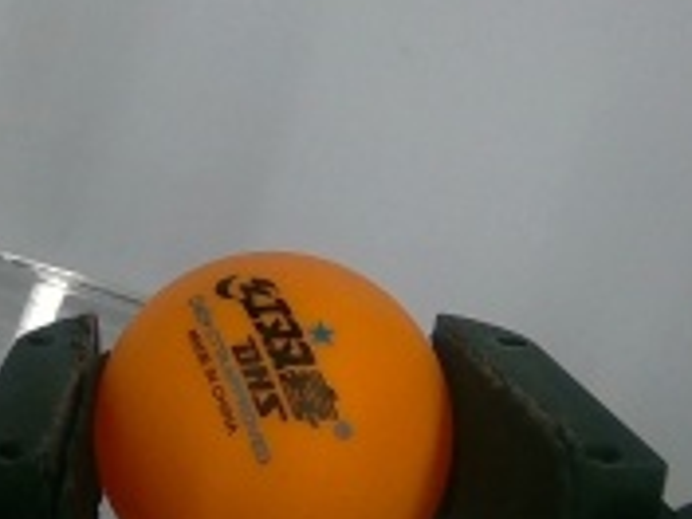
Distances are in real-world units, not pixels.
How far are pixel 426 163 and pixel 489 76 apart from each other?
3.4cm

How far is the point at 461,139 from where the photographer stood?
0.969 ft

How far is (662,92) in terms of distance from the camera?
0.297 m

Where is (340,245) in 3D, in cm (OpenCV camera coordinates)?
(-0.3, -0.4, 29.2)

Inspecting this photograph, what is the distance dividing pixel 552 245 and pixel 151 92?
0.144 metres

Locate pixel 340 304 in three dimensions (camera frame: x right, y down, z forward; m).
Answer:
(-0.001, 0.004, 0.075)

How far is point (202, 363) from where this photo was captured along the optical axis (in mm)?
70

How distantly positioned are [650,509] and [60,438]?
49 mm

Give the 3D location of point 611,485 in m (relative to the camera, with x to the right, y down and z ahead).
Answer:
(0.020, 0.018, 0.070)

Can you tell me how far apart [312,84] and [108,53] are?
74mm

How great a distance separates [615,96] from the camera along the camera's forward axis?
0.296m

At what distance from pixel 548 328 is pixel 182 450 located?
234mm

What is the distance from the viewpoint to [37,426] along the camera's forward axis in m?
0.070

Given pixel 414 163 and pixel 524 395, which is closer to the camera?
pixel 524 395

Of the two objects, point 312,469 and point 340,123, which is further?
point 340,123

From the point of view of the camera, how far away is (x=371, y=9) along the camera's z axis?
0.301m

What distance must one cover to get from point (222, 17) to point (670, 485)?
0.697ft

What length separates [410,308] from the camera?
29.0 cm

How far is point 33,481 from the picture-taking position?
0.064 metres

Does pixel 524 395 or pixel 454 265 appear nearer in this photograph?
pixel 524 395

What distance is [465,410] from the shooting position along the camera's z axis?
8.7cm
